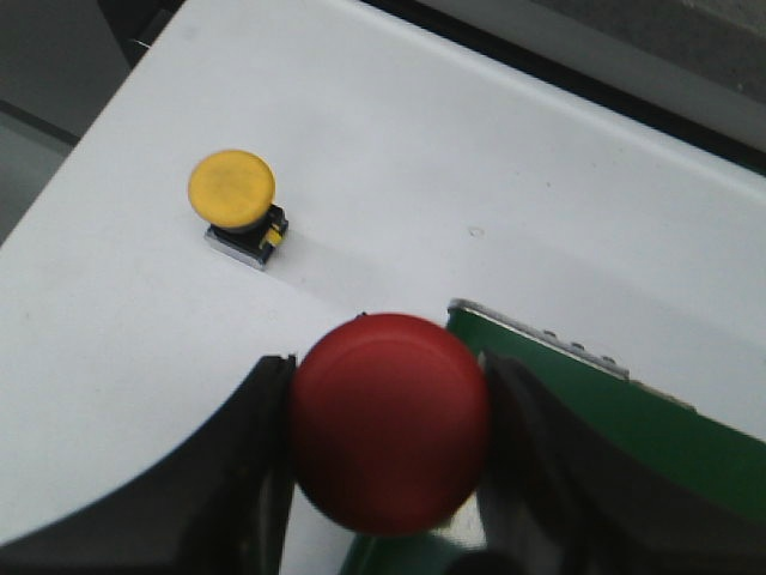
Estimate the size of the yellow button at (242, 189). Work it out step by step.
True span ≈ 3.8 cm
Opposite edges: (188, 189), (274, 189)
Span in pixels = 274 - 188 = 86 px
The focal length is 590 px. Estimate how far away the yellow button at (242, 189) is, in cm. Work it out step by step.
Distance from the camera = focal length × true span / span in pixels = 590 × 3.8 / 86 = 26.1 cm
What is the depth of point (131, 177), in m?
0.339
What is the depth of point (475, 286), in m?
0.335
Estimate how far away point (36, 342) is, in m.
0.307
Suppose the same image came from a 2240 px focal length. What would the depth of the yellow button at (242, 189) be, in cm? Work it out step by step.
Distance from the camera = focal length × true span / span in pixels = 2240 × 3.8 / 86 = 99.0 cm
